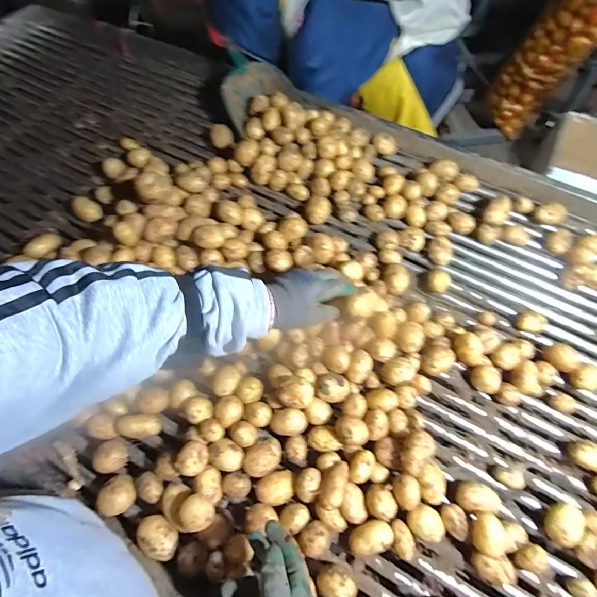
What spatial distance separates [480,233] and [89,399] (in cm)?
75.1

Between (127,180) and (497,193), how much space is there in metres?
0.85

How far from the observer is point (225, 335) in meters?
0.44

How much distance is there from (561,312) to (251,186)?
701 mm

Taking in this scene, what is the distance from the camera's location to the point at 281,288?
1.641 ft

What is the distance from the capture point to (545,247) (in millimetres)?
744

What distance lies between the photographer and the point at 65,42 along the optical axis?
1133mm

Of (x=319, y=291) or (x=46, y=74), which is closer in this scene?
(x=319, y=291)

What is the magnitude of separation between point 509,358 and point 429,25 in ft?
3.12

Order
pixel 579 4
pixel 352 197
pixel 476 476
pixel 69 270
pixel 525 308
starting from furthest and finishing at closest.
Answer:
pixel 579 4 > pixel 352 197 > pixel 525 308 > pixel 476 476 > pixel 69 270

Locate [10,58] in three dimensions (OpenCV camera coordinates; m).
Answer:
(-0.899, -0.748, 1.106)

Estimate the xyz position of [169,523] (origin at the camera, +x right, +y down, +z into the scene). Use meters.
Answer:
(-0.182, 0.317, 0.499)

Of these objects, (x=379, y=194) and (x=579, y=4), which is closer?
(x=379, y=194)

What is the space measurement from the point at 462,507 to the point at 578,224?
25.58 inches

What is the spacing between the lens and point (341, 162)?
31.54 inches

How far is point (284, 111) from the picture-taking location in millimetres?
831

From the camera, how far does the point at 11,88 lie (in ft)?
3.42

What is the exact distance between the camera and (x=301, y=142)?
830mm

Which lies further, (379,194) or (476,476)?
(379,194)

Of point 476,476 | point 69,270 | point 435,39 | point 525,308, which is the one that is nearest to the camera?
point 69,270

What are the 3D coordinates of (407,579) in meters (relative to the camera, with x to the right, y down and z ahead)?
(0.153, 0.395, 0.499)

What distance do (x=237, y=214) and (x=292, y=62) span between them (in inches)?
22.29

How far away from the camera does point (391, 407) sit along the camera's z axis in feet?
1.83
